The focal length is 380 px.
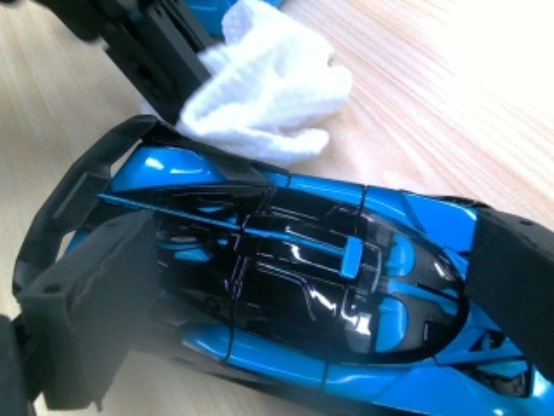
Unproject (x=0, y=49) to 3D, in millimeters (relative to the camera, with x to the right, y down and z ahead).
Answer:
(-160, -92, 217)

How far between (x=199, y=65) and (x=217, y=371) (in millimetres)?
94

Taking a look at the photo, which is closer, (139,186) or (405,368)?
(405,368)

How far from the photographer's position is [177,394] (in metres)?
0.11

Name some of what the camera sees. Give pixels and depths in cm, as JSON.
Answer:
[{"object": "table", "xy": [475, 104], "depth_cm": 16.9}]

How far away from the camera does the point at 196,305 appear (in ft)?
0.32

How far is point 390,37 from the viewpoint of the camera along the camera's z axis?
200mm

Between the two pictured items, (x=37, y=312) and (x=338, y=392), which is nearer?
(x=37, y=312)

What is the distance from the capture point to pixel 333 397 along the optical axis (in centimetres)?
8.9

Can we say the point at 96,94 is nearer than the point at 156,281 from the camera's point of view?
No

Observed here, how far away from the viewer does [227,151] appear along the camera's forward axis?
0.12 m

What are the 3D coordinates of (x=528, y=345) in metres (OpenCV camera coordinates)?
(0.048, 0.026, 0.071)

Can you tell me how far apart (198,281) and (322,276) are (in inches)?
1.26

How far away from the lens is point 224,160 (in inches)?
4.80

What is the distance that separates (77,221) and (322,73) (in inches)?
3.82

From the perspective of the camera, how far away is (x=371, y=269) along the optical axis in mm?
96

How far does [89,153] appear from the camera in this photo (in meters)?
0.12
